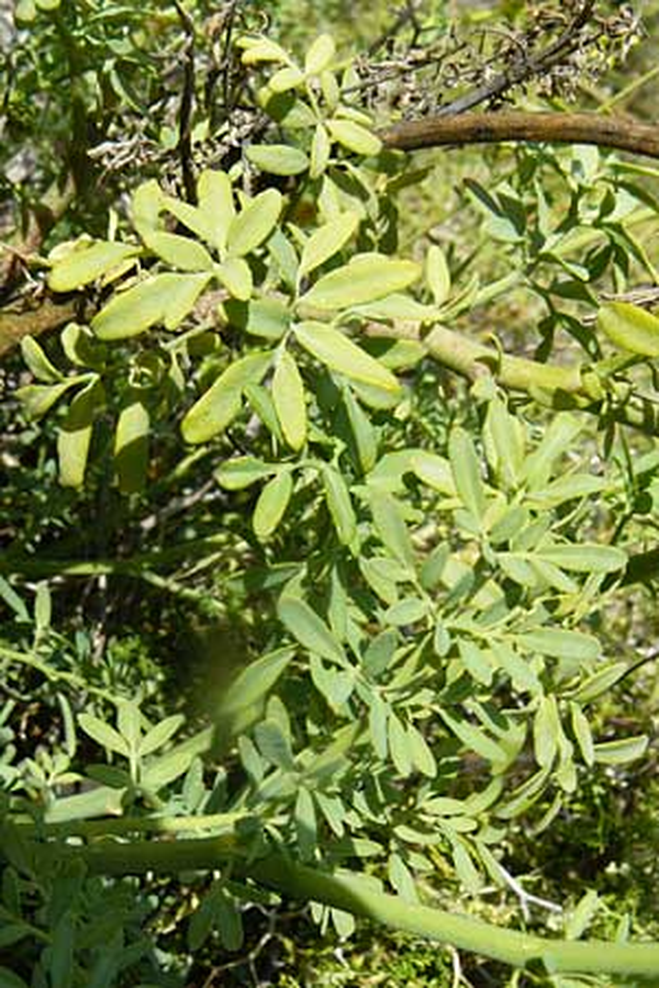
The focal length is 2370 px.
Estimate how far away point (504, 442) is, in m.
0.633
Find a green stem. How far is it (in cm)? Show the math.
Pixel: (132, 826)
Edges: (18, 831), (249, 817)
Span in the image = √((249 − 18)² + (831 − 817)²) = 231 px
Physical span ≈ 6.3 cm
Distance = focal length × physical span / span in the image = 2370 × 6.3 / 231 = 64.6 cm
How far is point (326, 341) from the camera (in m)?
0.574
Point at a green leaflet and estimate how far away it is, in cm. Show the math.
Pixel: (361, 282)
Edges: (302, 299), (418, 266)
Span in the image = √((418 − 302)² + (299 − 266)²) = 121 px
Physical span ≈ 3.0 cm
Distance = focal length × physical span / span in the image = 2370 × 3.0 / 121 = 58.8 cm
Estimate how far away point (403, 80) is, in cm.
73.6
